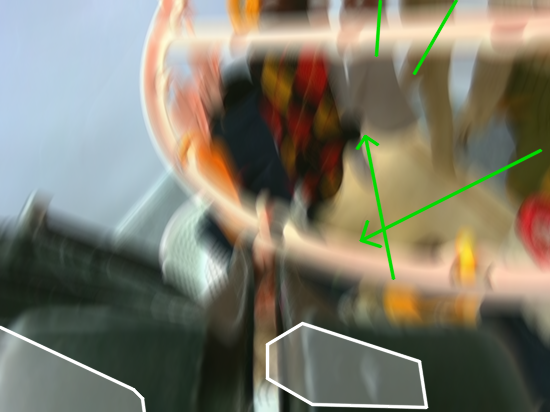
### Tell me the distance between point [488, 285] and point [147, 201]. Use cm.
About 76.3 centimeters

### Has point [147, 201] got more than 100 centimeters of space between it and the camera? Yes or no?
No

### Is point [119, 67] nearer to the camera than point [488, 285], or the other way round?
Point [488, 285]

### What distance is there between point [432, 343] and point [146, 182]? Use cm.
About 85.5 centimeters

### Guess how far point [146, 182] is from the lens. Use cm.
About 82.0 centimeters

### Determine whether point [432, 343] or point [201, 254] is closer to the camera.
Point [432, 343]

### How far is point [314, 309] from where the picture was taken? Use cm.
About 8.1 centimeters

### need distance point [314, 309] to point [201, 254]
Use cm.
About 57.1 centimeters

